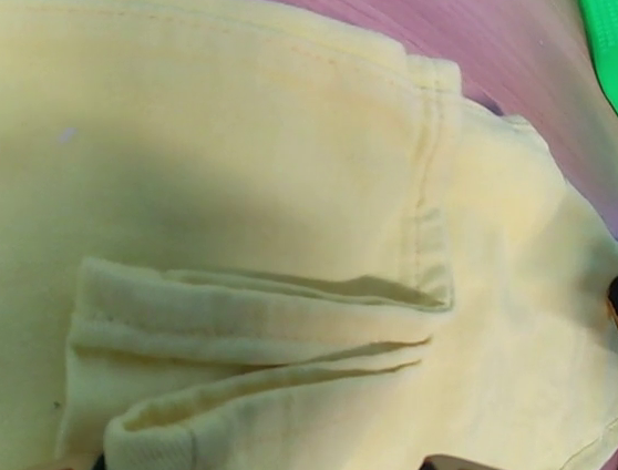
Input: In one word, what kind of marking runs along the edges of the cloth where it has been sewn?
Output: Stitching
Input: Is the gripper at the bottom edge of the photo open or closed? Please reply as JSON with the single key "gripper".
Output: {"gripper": "open"}
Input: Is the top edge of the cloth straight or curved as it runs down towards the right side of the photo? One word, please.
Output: Curved
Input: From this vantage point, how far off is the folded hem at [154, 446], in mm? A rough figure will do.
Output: Roughly 87 mm from the viewpoint.
